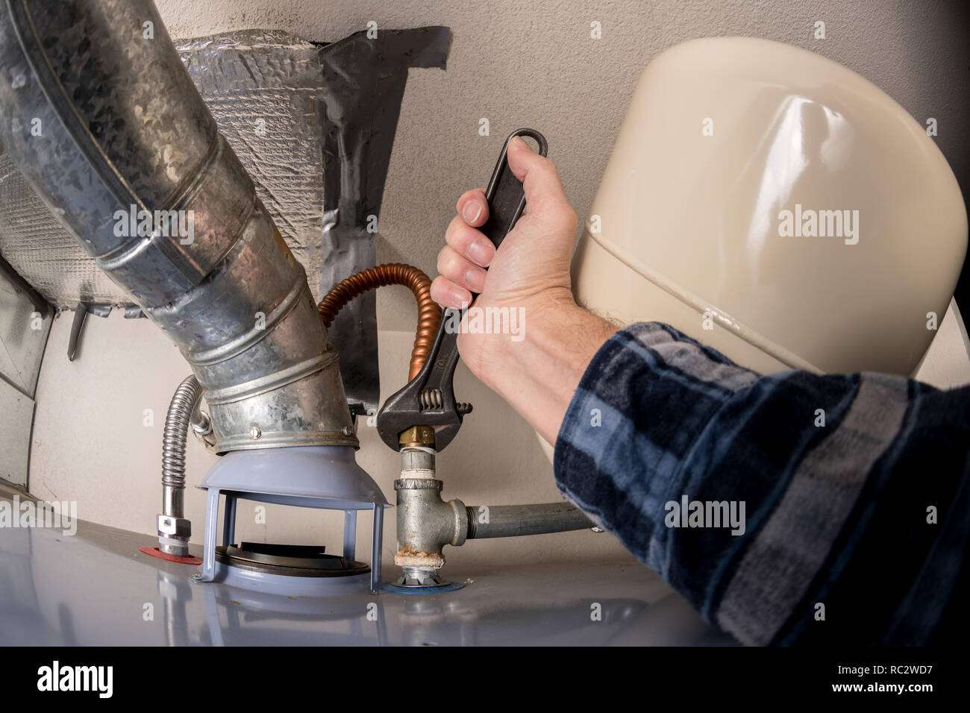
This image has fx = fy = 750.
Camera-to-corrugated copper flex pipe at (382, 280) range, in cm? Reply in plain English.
The camera depth at the corrugated copper flex pipe at (382, 280) is 69.5 centimeters.
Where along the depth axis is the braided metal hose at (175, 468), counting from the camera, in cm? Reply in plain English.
The distance between the lens and the braided metal hose at (175, 468) is 63.3 centimeters.
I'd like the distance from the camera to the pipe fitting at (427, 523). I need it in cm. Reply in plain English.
The pipe fitting at (427, 523) lies at roughly 57.9 centimeters from the camera.
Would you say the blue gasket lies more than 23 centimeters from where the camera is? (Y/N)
Y
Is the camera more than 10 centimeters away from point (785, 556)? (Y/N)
Y
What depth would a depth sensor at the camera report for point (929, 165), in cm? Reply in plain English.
Point (929, 165) has a depth from the camera of 43.6 centimeters.
